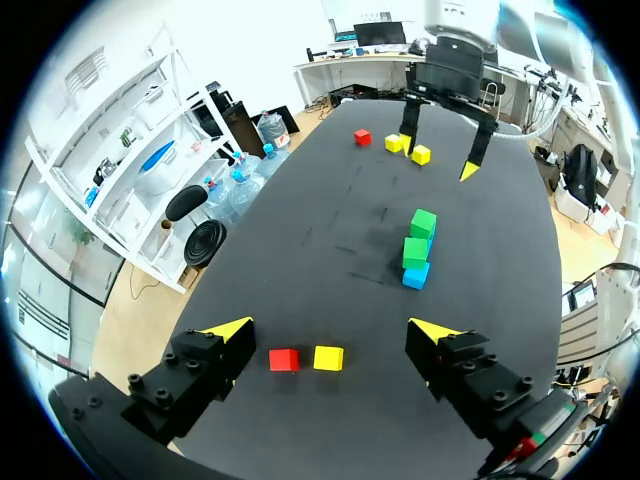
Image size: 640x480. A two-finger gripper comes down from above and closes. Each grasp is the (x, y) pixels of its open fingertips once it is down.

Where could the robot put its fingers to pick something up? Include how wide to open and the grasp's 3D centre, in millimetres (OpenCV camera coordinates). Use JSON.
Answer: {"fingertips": [[264, 367], [313, 354]], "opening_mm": 79, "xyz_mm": [-58, 163, 256]}

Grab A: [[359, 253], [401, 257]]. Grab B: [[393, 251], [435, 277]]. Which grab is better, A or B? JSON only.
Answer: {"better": "B", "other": "finger_hits_object"}

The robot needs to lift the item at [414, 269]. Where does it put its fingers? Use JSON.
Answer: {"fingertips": [[394, 262], [436, 268]]}

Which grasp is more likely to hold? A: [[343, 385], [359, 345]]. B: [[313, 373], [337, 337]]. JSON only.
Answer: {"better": "B", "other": "slips"}

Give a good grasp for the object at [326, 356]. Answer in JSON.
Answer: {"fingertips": [[311, 357], [351, 359]]}

